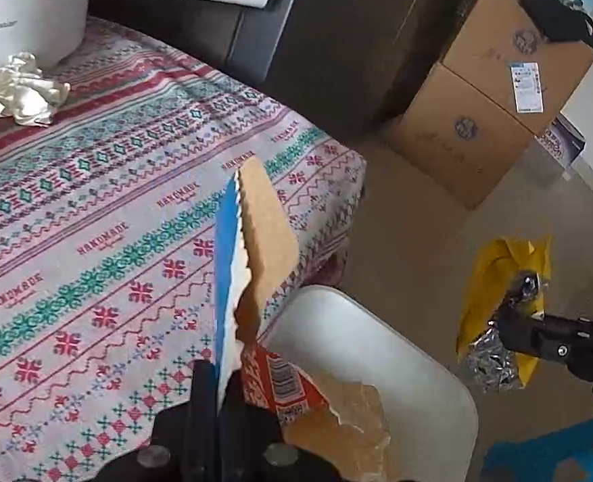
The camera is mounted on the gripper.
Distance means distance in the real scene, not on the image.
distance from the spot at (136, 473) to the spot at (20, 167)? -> Looks like 0.286 meters.
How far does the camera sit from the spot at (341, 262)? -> Looks like 0.486 meters.
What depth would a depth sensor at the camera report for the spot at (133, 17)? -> Depth: 0.602 meters.
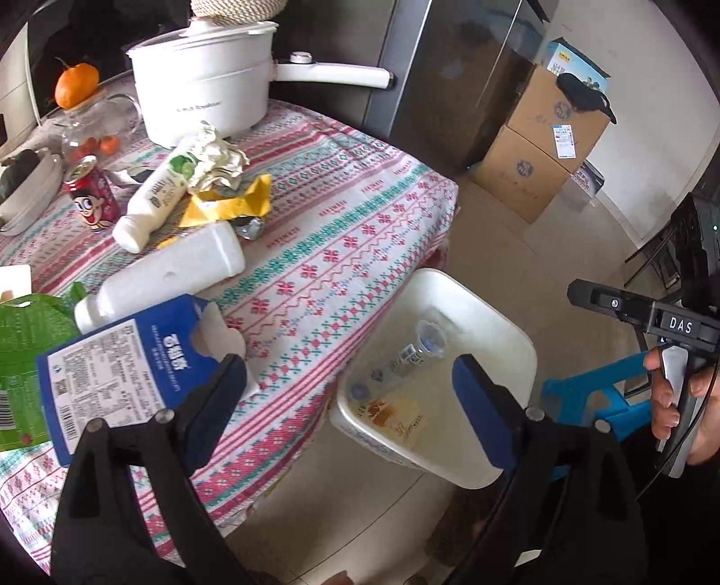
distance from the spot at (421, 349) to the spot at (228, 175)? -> Looks like 0.315 meters.
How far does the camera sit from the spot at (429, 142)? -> Looks like 0.630 meters.
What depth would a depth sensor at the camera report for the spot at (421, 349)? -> Depth: 0.331 meters.
